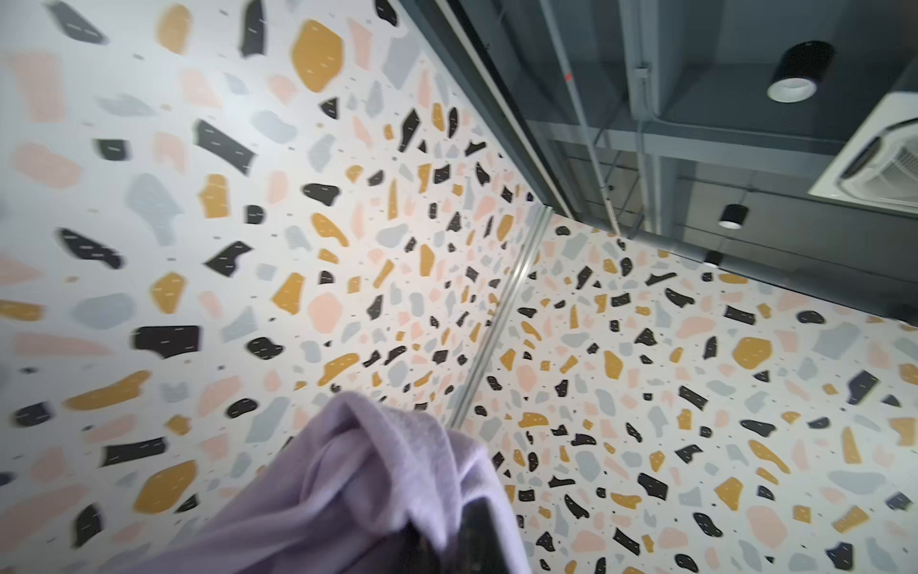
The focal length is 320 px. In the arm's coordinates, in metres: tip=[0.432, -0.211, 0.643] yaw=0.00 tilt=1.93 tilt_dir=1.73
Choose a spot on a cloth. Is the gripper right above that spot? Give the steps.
Cloth: pixel (374, 469)
Where the gripper would land: (450, 486)
Offset right in the picture: about -0.022 m
Offset up in the picture: about -0.009 m (measured parallel to the ground, though from here the point appears above the landing spot)
Picture right, in the arm's axes = (cos(yaw), sin(yaw)) = (cos(0.00), sin(0.00)) = (1.000, 0.000)
Picture up, in the arm's axes = (-sin(yaw), cos(yaw)) = (0.000, 1.000)
Move = offset right * picture right + offset up * picture up = -0.022 * (1.000, 0.000) + (-0.009) * (0.000, 1.000) = (-0.022, -0.009) m
Target = tip + move = (0.432, -0.211) + (-0.022, -0.009) = (0.410, -0.220) m
Length of the move = sqrt((-0.022)^2 + (-0.009)^2) = 0.024 m
Lined up (within 0.02 m)? 0.024 >= 0.02, so no
